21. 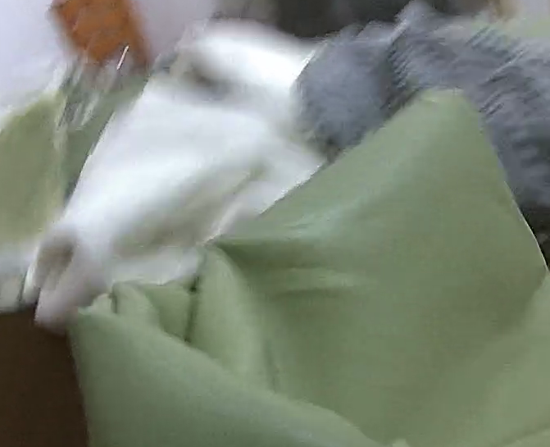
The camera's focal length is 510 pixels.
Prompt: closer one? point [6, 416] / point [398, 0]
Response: point [6, 416]

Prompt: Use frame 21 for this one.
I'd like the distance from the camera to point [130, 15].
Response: 2116 millimetres

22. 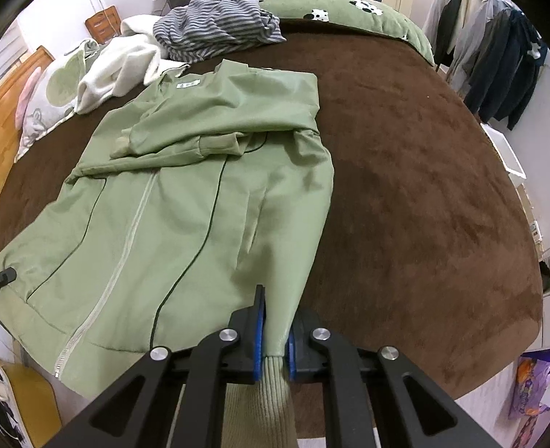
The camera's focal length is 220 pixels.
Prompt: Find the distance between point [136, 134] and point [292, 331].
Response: 396 millimetres

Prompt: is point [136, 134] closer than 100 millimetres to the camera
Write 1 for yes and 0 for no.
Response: 0

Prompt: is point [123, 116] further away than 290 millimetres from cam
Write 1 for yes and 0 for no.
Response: 1

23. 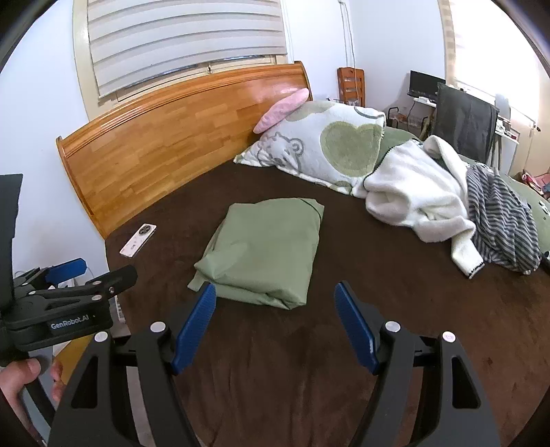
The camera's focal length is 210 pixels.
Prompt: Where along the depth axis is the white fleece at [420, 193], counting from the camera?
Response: 494 millimetres

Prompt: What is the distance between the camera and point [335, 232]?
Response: 596 millimetres

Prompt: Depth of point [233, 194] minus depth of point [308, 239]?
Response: 284 millimetres

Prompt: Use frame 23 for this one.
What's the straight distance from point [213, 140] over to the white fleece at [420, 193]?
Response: 892 millimetres

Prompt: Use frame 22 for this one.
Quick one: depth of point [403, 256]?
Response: 252 millimetres

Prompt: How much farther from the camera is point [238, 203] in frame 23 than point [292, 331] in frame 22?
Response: 506 millimetres

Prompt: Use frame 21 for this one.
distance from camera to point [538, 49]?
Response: 512 millimetres

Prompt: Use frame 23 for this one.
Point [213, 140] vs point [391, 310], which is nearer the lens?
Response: point [391, 310]

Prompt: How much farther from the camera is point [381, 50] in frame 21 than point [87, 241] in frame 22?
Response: 338 millimetres

